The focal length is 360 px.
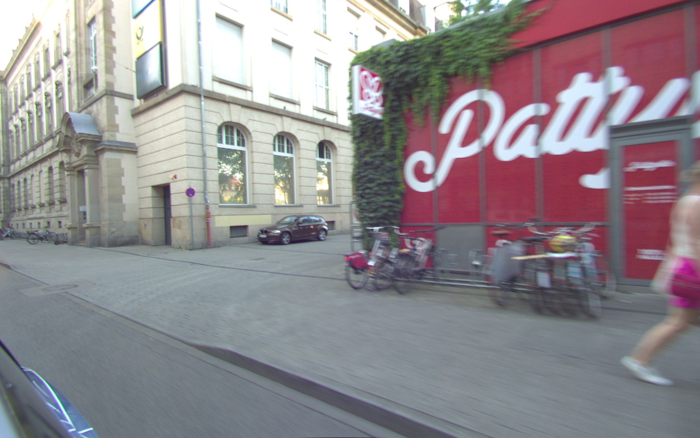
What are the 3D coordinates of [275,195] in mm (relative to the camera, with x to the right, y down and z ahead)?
(-3972, -1219, 20970)

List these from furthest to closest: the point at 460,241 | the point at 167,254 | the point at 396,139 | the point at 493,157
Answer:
the point at 167,254, the point at 396,139, the point at 460,241, the point at 493,157

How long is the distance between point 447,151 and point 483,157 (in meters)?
0.76

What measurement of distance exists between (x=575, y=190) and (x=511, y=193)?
40.4 inches

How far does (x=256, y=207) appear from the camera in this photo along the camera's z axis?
19186 mm

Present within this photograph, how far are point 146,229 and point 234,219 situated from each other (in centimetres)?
504

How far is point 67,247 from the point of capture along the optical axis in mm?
20979

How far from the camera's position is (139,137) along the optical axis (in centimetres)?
1973

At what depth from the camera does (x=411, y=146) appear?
8257 millimetres

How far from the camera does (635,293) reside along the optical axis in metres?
5.71

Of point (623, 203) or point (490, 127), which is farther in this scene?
point (490, 127)

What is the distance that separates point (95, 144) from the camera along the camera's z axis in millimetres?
19508

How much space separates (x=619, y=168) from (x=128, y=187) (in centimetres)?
2118

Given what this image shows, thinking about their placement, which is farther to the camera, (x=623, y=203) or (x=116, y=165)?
(x=116, y=165)

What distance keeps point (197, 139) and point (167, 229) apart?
534 centimetres

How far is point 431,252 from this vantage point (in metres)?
6.92

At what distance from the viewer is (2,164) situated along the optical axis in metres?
40.7

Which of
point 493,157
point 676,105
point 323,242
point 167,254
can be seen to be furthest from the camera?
point 323,242

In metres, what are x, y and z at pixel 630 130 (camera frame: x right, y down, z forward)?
(4.53, -1.35, 5.76)

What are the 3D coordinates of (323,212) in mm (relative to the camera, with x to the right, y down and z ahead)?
(-1359, -291, 23197)

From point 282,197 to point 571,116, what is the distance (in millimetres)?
16990

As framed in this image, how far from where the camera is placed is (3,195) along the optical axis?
4053 centimetres

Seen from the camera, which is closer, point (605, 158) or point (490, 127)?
point (605, 158)
